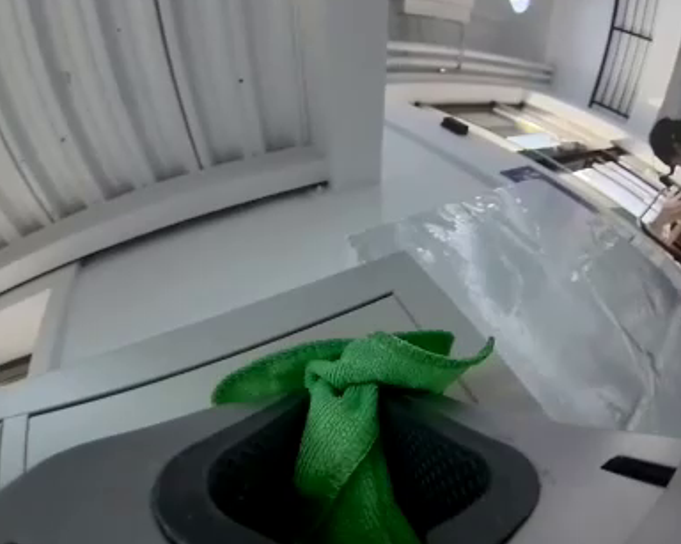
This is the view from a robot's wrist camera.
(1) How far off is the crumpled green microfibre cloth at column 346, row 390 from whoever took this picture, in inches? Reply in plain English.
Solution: The distance from the camera to the crumpled green microfibre cloth at column 346, row 390 is 3.5 inches.
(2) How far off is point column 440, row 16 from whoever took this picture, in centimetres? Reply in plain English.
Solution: From the viewpoint of this photo, point column 440, row 16 is 279.2 centimetres away.
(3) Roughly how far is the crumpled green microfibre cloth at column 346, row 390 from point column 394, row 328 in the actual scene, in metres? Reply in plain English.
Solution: The 3D distance between the crumpled green microfibre cloth at column 346, row 390 and point column 394, row 328 comes to 0.070 metres.
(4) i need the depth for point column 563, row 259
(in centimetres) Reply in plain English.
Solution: Point column 563, row 259 is at a depth of 29.3 centimetres.
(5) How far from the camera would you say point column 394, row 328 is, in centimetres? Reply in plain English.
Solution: Point column 394, row 328 appears at a camera distance of 15.2 centimetres.
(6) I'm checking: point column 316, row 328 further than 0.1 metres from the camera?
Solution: Yes
